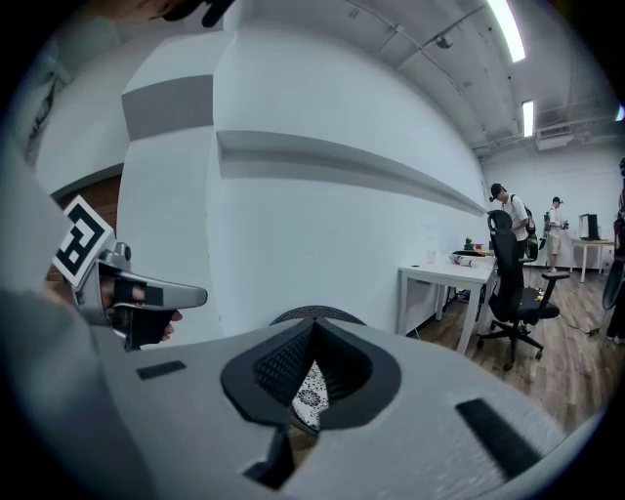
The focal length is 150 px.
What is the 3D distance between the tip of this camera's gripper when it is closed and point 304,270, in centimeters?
64.9

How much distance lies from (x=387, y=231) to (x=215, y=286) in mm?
1034

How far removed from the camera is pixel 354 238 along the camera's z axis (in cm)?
86.1

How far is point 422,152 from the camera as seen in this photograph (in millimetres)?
940

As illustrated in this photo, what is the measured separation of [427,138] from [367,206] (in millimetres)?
1085

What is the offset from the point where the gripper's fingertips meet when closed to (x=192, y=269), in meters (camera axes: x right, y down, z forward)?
(-0.396, 0.024, 0.309)

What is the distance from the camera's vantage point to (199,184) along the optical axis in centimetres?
41.9

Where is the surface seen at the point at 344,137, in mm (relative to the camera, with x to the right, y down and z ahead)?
(166, -569, 658)

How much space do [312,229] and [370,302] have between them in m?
0.629

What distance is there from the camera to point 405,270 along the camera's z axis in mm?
963

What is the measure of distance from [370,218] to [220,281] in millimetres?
922

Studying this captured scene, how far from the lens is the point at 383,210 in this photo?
3.126 feet

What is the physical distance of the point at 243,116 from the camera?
1.584 ft

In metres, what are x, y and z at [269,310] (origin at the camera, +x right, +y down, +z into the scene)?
(-0.216, 0.318, 0.685)

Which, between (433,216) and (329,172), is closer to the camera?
(329,172)

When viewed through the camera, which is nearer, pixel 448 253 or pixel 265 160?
pixel 265 160

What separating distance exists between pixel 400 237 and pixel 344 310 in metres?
0.682

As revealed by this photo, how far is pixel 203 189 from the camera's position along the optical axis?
42.6 centimetres

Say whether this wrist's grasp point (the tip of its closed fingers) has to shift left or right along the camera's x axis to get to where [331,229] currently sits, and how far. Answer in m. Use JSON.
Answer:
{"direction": "right", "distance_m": 0.113}

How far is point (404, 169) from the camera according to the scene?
89.5 centimetres

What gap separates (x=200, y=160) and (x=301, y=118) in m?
0.490

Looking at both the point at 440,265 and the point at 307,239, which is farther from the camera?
the point at 440,265

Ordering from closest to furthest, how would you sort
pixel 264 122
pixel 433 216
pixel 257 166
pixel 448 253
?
pixel 264 122, pixel 257 166, pixel 433 216, pixel 448 253

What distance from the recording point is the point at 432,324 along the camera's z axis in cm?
119.0

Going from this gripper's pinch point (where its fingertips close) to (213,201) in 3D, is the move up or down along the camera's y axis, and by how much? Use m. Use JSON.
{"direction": "up", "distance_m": 0.231}

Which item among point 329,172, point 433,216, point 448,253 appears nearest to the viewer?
point 329,172

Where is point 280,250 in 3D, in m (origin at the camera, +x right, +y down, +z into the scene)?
(-0.154, 0.021, 0.707)
